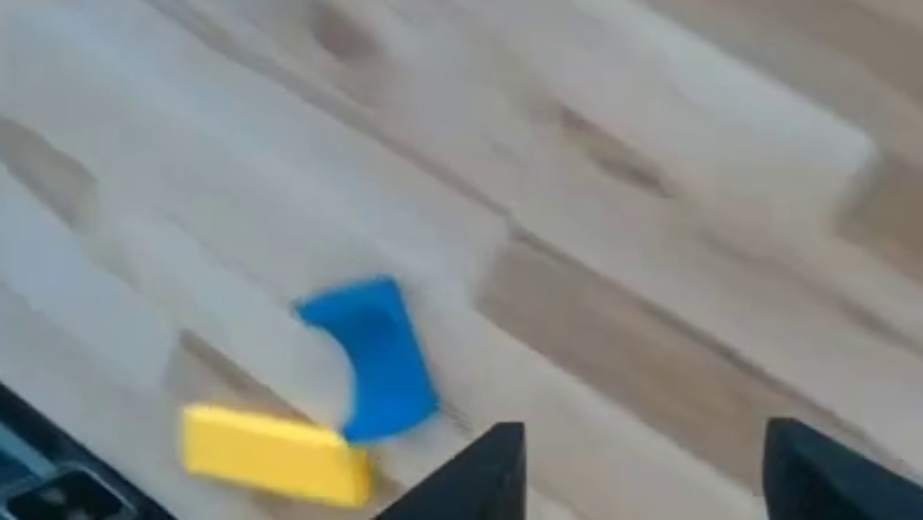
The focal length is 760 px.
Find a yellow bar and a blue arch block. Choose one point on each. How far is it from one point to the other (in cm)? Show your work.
Yellow bar: at (278, 455), depth ≈ 33.5 cm
Blue arch block: at (367, 357), depth ≈ 31.2 cm
Gap in the image plane ≈ 6.4 cm
Depth gap = 33.5 - 31.2 = 2.3 cm
Straight-line distance = √(gap in the image plane² + depth gap²) = √(6.4² + 2.3²) = 6.8 cm
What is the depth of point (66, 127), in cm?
35.5
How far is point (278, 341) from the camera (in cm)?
34.0
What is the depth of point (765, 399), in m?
0.28
